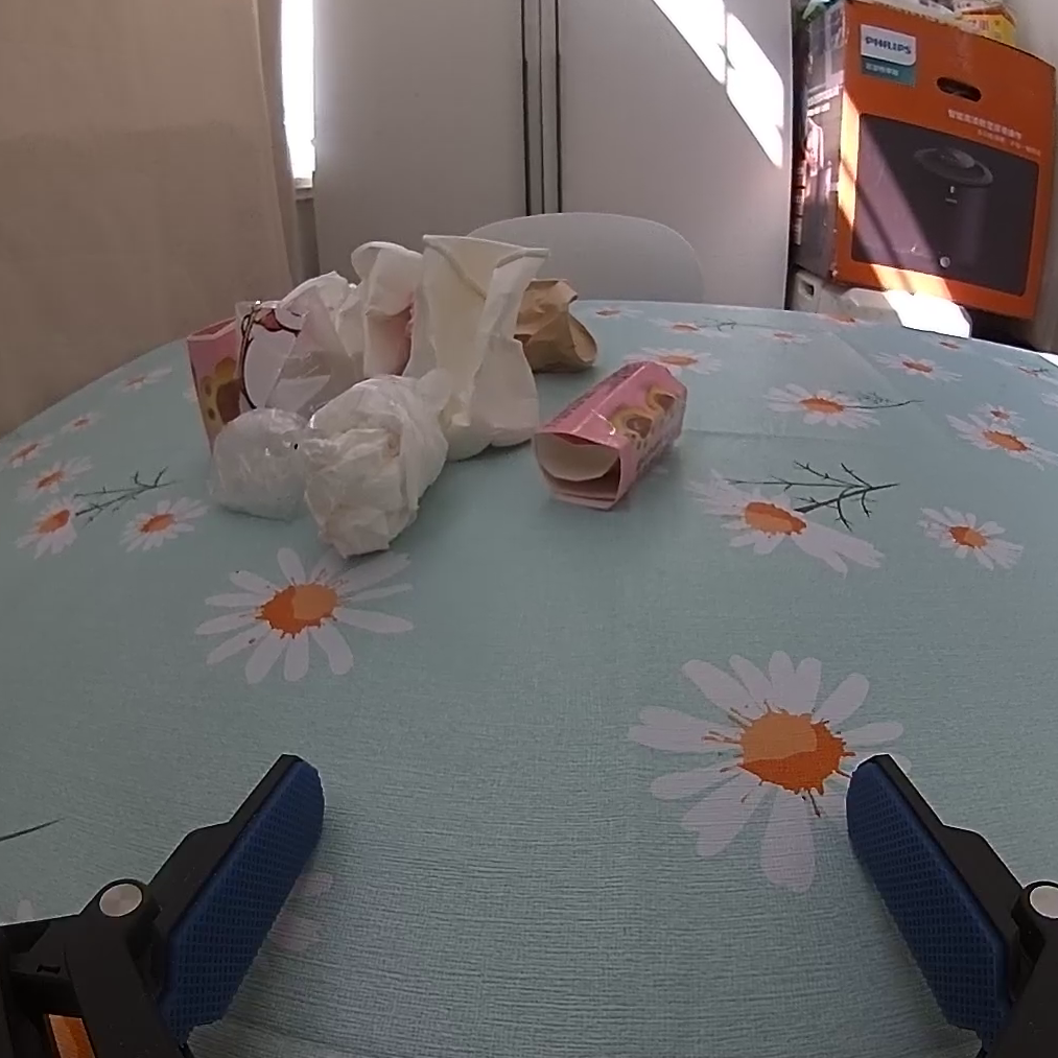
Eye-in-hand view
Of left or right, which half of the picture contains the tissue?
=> left
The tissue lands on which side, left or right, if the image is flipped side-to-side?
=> right
